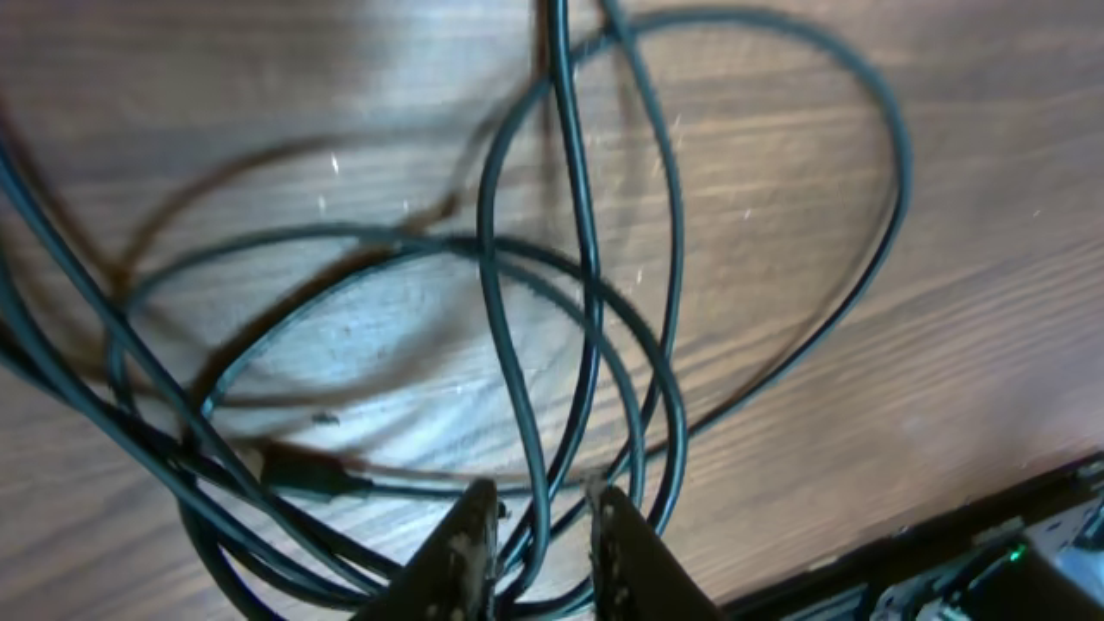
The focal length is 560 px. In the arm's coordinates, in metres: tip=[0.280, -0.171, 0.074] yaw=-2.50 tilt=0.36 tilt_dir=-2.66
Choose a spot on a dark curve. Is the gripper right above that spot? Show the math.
Dark curve: pixel (190, 459)
Spot straight below the gripper: (449, 292)
Gap right in the image ≈ -0.076 m
Gap up in the image ≈ -0.035 m
Image right, in the arm's axes = (cos(yaw), sin(yaw)) = (cos(-2.50), sin(-2.50)) = (-0.801, -0.598)
Image up, in the arm's axes = (-sin(yaw), cos(yaw)) = (0.598, -0.801)
Move = gap right × image right + gap up × image up = -0.076 × (-0.801, -0.598) + (-0.035) × (0.598, -0.801) = (0.040, 0.073) m
Goal = tip + move = (0.280, -0.171) + (0.040, 0.073) = (0.320, -0.098) m
Length of the move = √(0.040² + 0.073²) = 0.083 m
Lined up (within 0.02 m)? 0.083 ≥ 0.02, so no
